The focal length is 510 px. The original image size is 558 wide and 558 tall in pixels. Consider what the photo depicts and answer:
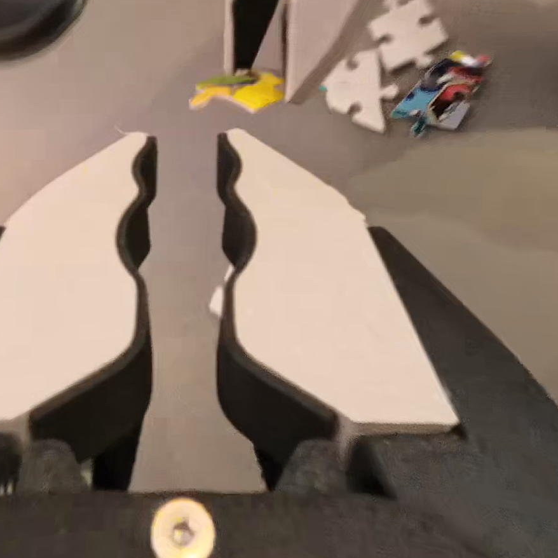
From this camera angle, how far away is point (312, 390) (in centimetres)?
7.2

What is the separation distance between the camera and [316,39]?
119 millimetres

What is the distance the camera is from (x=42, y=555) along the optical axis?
1.98 inches

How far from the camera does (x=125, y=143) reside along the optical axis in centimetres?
11.1

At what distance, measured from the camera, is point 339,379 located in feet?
0.242

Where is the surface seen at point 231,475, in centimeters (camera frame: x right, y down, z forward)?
(-2.0, 6.6, 20.1)

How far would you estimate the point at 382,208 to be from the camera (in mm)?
213

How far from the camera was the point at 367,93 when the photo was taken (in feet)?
0.724

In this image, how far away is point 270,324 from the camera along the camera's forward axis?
0.258 feet

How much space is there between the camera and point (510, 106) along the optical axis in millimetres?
216
